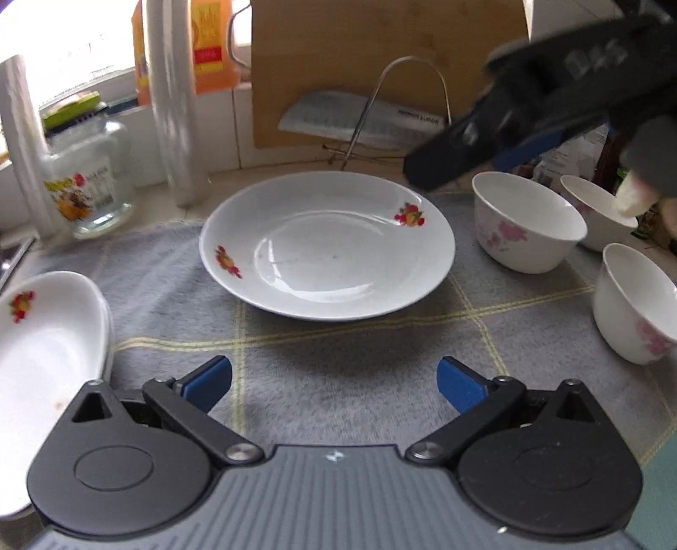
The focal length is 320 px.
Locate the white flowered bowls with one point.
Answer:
(529, 224)

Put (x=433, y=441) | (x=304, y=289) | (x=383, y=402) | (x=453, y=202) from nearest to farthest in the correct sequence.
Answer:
(x=433, y=441)
(x=383, y=402)
(x=304, y=289)
(x=453, y=202)

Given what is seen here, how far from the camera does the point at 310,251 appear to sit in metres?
0.238

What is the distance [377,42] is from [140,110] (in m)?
0.283

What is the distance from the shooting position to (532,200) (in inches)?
10.02

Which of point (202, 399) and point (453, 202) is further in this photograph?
point (453, 202)

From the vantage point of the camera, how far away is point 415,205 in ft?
0.825

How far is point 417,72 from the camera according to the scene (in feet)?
0.882

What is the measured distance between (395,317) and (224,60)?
34.1cm

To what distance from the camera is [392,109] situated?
0.276 metres

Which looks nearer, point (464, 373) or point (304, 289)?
point (464, 373)

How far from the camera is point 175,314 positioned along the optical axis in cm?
18.8

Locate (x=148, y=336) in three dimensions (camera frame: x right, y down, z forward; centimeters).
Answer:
(-11.7, 3.2, 17.1)

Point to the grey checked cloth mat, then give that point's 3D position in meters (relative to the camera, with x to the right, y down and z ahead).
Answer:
[339, 360], at (0.002, 0.042, 0.173)

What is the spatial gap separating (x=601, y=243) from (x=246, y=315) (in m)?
0.347

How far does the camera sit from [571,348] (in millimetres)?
175

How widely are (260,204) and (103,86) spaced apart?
390 millimetres

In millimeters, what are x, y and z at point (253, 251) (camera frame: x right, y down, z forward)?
(-62, -25, 233)

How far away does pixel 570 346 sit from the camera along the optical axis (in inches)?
6.94
